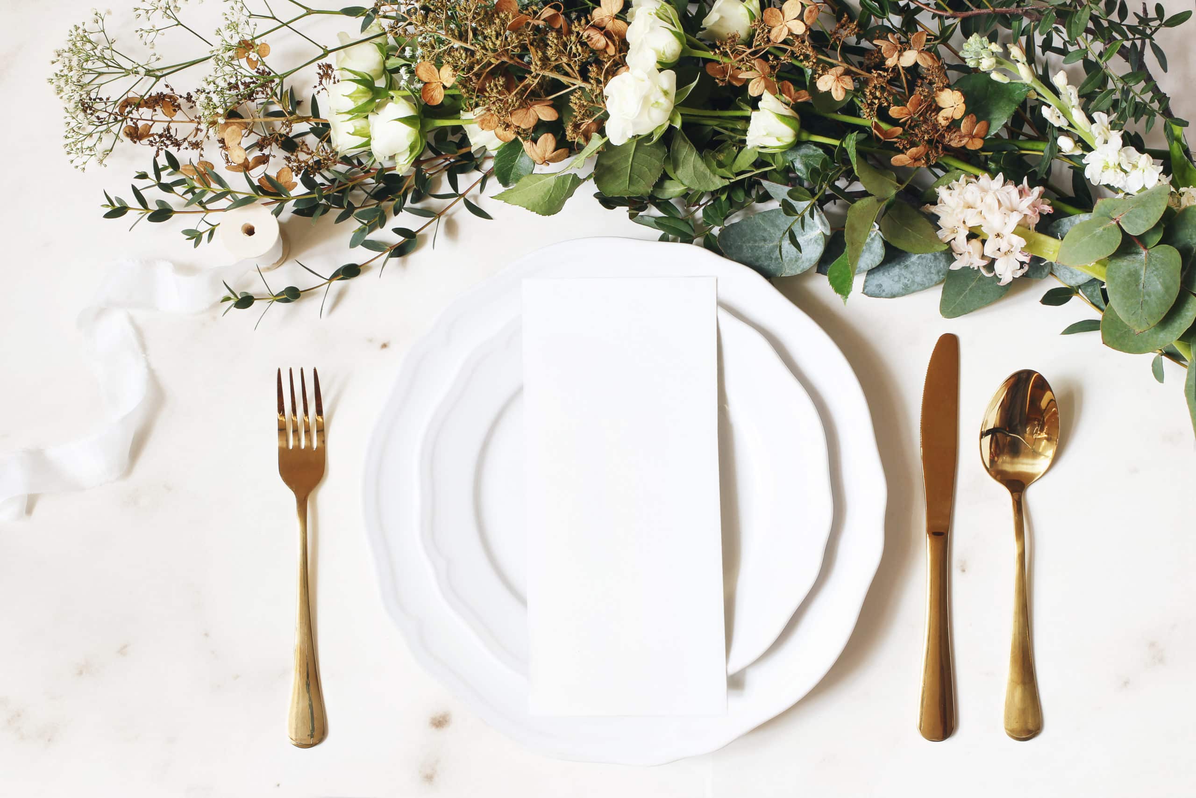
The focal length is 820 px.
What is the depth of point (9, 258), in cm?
46.8
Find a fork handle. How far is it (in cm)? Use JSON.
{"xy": [306, 662], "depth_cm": 43.9}
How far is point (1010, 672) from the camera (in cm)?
42.0
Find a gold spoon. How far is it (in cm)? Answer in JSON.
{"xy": [1015, 469], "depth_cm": 41.8}
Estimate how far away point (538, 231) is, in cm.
44.6
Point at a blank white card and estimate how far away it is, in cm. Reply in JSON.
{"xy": [623, 497], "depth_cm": 41.9}
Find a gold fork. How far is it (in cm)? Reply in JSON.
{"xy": [304, 484], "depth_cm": 44.4}
